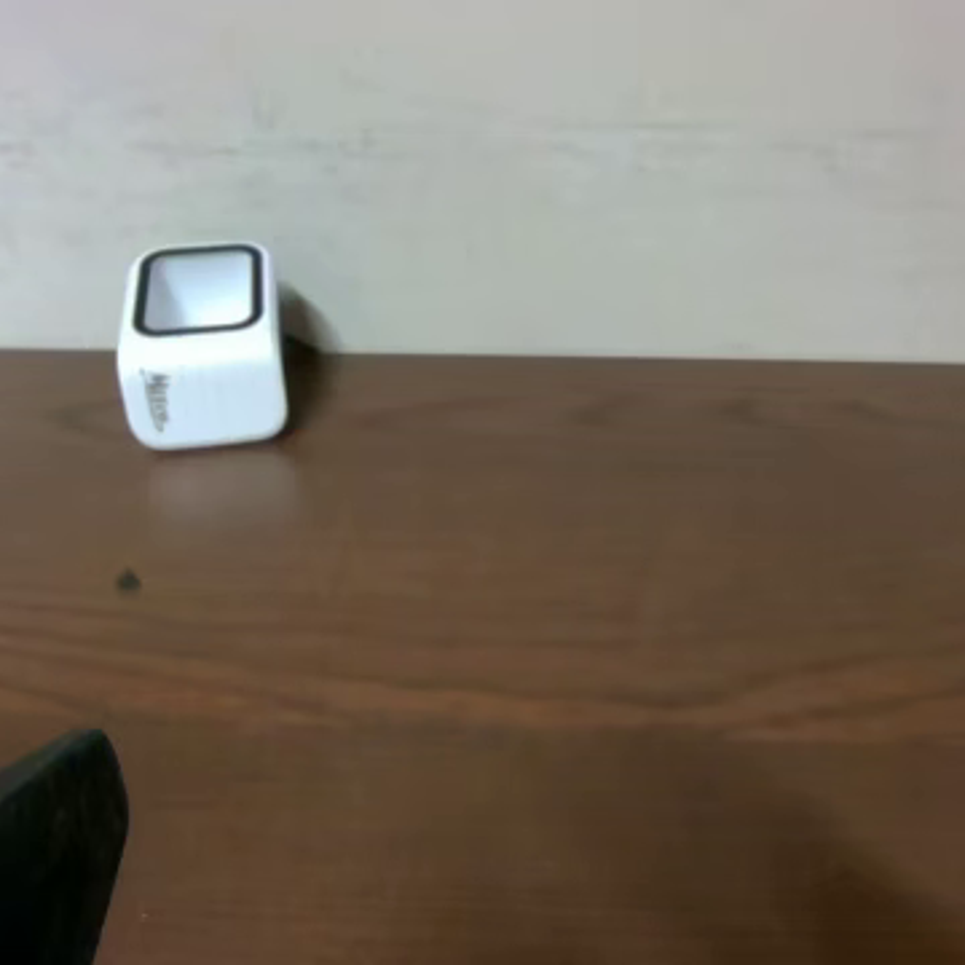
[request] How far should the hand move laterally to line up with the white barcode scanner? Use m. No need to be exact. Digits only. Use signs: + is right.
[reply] -0.19
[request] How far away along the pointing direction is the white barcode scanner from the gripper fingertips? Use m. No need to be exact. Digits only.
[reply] 0.39
